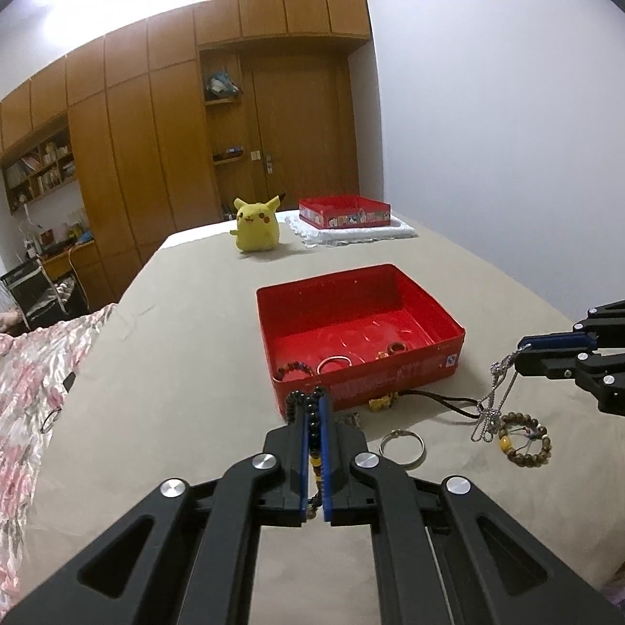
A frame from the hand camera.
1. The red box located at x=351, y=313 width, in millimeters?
about 275 mm
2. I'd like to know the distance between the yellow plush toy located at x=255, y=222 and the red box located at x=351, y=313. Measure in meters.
about 0.414 m
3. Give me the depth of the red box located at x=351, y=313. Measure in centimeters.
about 51.2 cm
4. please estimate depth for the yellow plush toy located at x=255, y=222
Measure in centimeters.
about 74.7 cm
